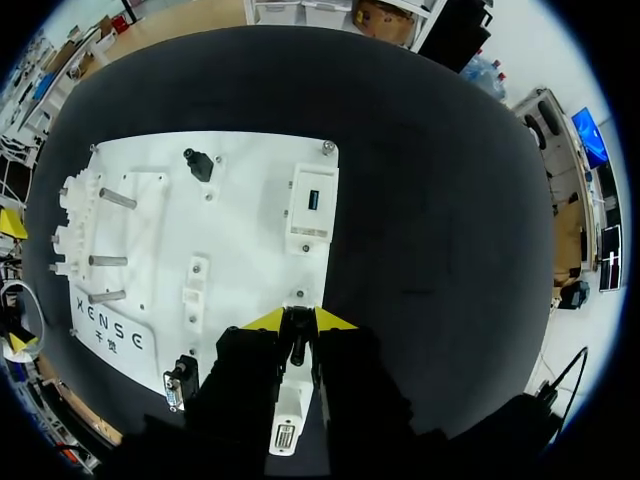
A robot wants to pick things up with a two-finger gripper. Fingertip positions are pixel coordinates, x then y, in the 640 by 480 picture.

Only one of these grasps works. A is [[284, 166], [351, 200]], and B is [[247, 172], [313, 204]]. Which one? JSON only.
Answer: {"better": "A", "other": "finger_hits_object"}

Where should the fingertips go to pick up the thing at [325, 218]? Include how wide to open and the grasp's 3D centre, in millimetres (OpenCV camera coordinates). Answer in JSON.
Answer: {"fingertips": [[273, 204], [348, 214]], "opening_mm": 51, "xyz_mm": [2, -17, 141]}

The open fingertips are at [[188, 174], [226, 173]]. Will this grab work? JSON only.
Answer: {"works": true}

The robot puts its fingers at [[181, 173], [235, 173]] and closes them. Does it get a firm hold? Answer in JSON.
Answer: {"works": true}

